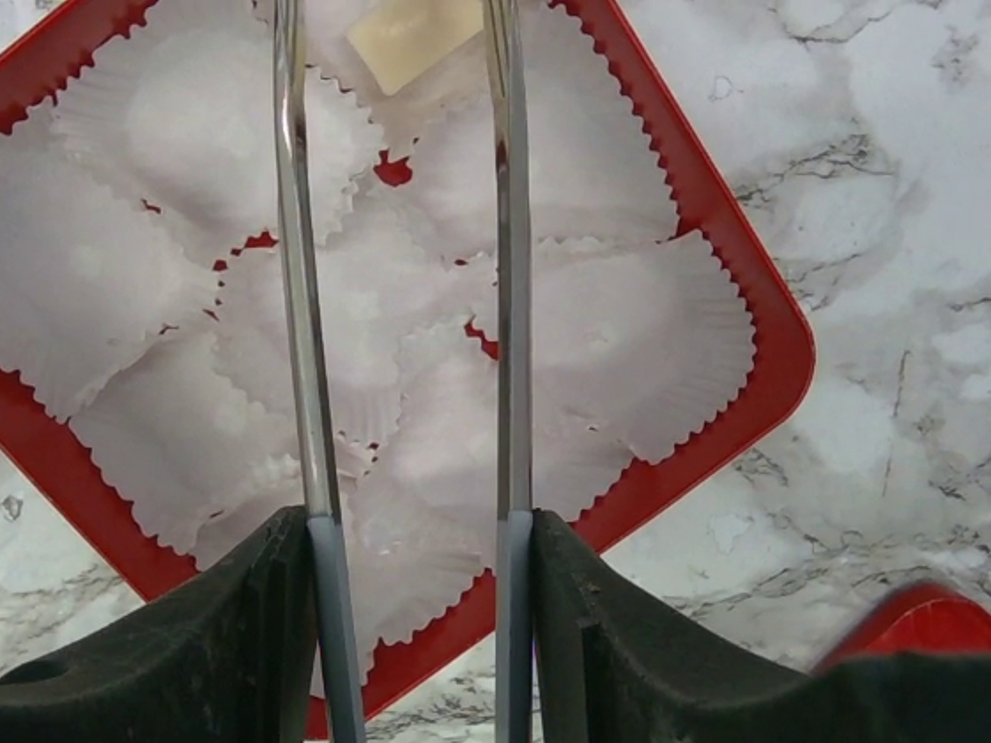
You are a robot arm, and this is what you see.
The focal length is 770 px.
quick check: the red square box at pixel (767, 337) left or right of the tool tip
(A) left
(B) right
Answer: B
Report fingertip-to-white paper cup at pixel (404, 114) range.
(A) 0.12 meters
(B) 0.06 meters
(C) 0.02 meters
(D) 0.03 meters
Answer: A
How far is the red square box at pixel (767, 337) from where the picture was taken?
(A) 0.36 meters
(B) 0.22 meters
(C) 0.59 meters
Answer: B
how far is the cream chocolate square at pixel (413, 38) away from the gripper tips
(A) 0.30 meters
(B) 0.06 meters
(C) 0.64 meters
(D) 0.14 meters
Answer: D
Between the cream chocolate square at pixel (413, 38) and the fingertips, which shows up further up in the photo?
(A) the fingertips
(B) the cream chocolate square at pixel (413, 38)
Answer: B
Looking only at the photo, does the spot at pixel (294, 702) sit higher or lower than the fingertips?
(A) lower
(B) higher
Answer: A
